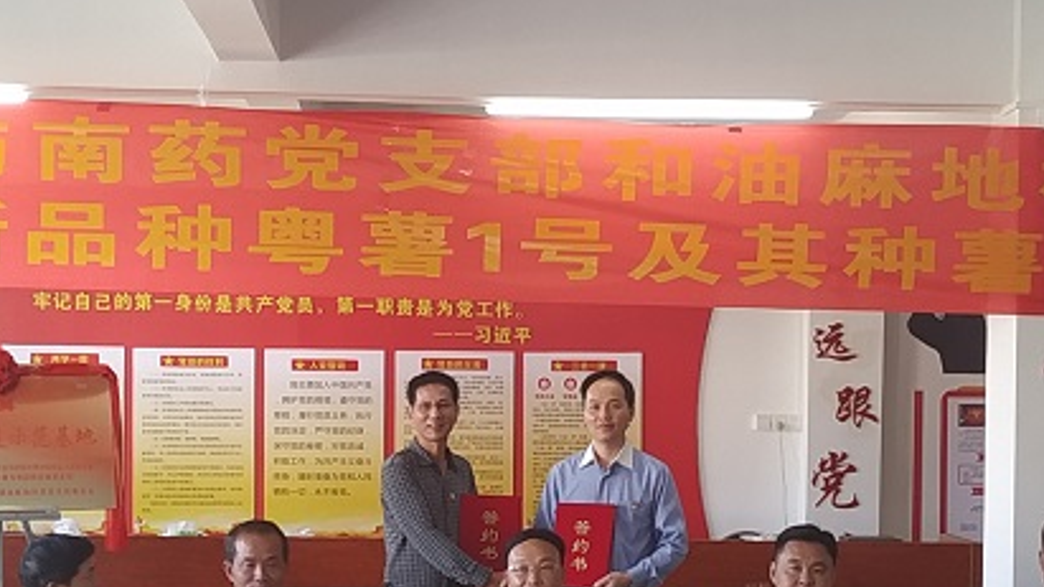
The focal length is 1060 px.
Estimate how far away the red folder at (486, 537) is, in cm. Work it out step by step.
Edges: (489, 495), (490, 570)
Physical size ≈ 25.5 cm
Size in the image = √((490 - 489)² + (570 - 495)²) = 75 px
Depth = focal length · physical size / size in the image = 1060 · 25.5 / 75 = 360.4 cm
